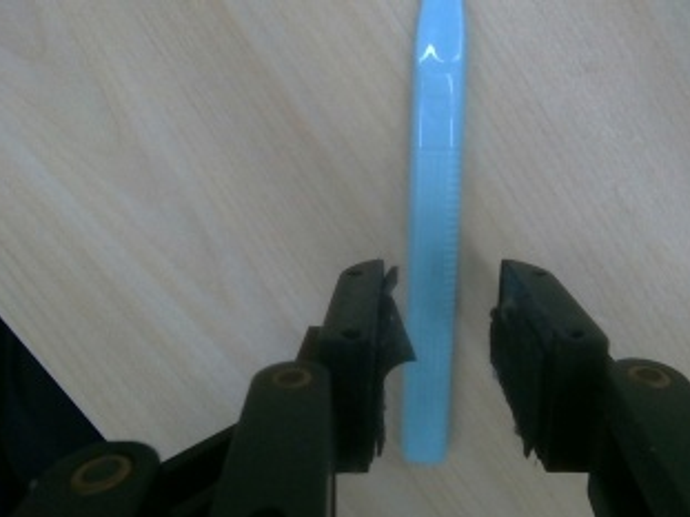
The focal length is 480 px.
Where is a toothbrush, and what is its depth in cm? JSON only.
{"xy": [440, 32], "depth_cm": 11.4}
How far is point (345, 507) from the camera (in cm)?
15.6
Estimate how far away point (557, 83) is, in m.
0.120
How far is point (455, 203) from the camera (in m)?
0.123
